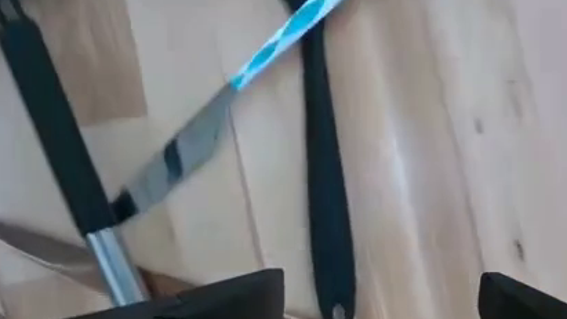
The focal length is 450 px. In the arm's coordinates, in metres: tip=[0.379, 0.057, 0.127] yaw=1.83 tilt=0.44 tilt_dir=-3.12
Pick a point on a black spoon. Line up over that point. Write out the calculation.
Black spoon: pixel (335, 247)
Where the gripper would land: (333, 264)
Error right in the image ≈ 0.001 m
Error up in the image ≈ 0.008 m
Image right, in the arm's axes = (cos(yaw), sin(yaw)) = (cos(1.83), sin(1.83)) = (-0.256, 0.967)
Image up, in the arm's axes = (-sin(yaw), cos(yaw)) = (-0.967, -0.256)
Move = error right × image right + error up × image up = 0.001 × (-0.256, 0.967) + 0.008 × (-0.967, -0.256) = (-0.008, -0.001) m
Goal = tip + move = (0.379, 0.057) + (-0.008, -0.001) = (0.371, 0.056) m
Distance to move = √((-0.008)² + (-0.001)²) = 0.008 m
Lined up before moving (within 0.02 m)? 0.008 < 0.02, so yes
